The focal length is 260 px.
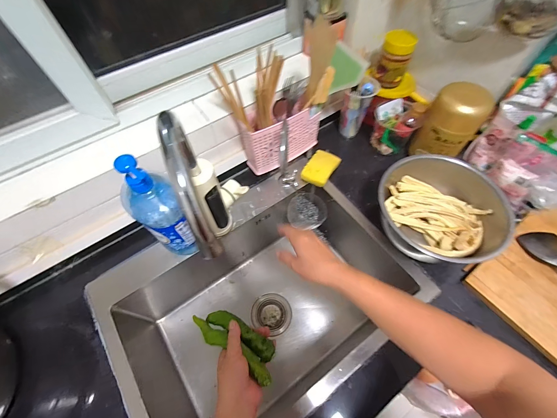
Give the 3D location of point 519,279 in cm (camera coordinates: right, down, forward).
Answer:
(47.4, 13.8, 51.6)

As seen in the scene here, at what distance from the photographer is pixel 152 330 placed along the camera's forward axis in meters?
0.650

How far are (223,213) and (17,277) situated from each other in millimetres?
418

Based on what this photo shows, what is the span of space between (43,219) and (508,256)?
938 mm

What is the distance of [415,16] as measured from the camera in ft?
1.958

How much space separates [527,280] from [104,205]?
899 mm

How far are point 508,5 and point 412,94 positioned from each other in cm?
25.5

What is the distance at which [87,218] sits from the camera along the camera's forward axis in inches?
22.83

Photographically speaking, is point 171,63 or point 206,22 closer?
point 171,63

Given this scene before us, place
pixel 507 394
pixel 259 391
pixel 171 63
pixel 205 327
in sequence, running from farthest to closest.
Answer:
pixel 171 63
pixel 205 327
pixel 259 391
pixel 507 394

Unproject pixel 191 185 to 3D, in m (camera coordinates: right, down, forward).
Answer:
(-0.089, -0.024, 0.268)

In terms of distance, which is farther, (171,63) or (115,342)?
(171,63)

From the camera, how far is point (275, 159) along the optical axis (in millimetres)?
662

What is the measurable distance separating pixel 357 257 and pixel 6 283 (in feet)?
2.587

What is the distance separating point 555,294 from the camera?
502mm

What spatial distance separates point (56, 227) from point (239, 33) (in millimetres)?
617

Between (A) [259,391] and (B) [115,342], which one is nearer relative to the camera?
(A) [259,391]

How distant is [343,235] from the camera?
2.521ft

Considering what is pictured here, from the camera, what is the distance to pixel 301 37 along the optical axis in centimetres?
64.9

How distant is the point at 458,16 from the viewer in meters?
0.514

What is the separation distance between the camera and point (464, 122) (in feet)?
1.781

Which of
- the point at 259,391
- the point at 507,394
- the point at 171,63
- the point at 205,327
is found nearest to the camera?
the point at 507,394

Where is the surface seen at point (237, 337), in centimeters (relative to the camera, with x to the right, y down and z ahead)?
(-6.5, 20.3, 41.4)
